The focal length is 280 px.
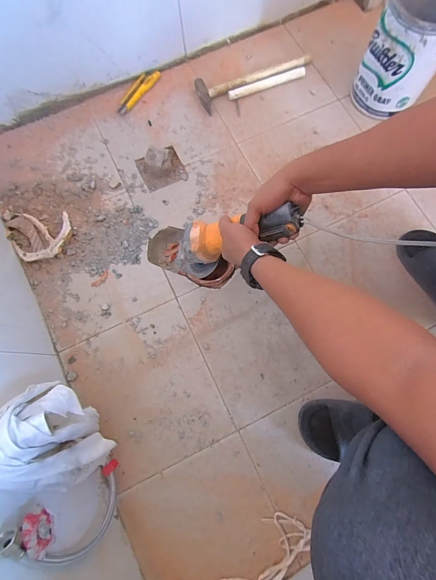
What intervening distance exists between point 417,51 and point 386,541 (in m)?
0.81

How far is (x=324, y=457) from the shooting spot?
510 mm

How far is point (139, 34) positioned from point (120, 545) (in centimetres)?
111.0

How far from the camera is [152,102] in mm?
787

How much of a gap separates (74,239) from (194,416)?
0.48 metres

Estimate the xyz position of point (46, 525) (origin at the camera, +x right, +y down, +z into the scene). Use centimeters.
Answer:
(-20.7, 28.6, 33.8)

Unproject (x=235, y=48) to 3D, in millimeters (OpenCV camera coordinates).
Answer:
(52, -682, 823)

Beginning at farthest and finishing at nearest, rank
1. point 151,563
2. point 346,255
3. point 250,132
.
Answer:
point 250,132 → point 346,255 → point 151,563

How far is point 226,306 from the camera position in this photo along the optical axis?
0.61 meters

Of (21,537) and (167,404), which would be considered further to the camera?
(167,404)

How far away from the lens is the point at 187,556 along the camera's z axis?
1.601 ft

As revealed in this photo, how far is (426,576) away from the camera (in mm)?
138

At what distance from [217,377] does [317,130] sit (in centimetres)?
66.0

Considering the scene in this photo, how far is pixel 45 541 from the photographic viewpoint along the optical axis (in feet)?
1.06

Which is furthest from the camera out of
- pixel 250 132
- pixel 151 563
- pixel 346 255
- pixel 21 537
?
pixel 250 132

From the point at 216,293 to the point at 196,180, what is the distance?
0.29 metres

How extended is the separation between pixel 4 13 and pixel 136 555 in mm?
1081

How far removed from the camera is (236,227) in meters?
0.45

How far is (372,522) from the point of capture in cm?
16.5

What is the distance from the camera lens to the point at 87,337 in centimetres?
60.9

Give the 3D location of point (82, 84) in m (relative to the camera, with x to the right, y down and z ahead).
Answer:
(-0.357, -0.544, 0.781)

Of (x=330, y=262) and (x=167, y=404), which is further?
(x=330, y=262)
